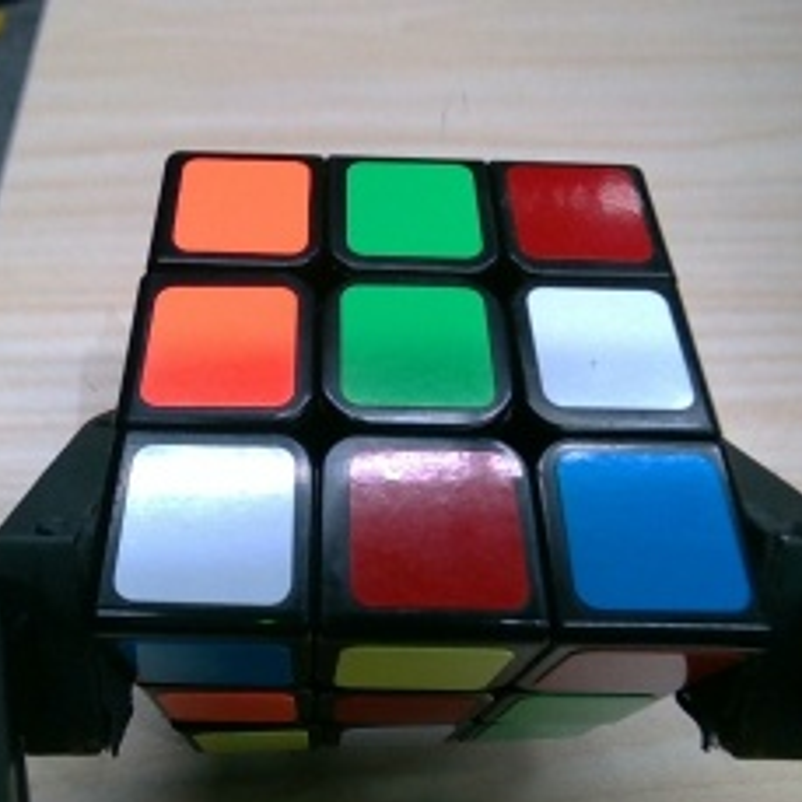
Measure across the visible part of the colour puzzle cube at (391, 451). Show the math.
True size ≈ 5.5 cm
Opposite edges: (120, 451), (723, 451)
Size in pixels = 723 − 120 = 603 px
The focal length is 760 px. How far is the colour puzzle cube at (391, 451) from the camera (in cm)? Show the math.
Depth = focal length × true size ÷ size in pixels = 760 × 5.5 ÷ 603 = 6.9 cm
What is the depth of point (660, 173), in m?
0.185
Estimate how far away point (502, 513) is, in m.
0.066
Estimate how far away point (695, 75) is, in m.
0.207
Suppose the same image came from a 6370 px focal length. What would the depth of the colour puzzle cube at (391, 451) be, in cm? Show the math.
Depth = focal length × true size ÷ size in pixels = 6370 × 5.5 ÷ 603 = 58.1 cm
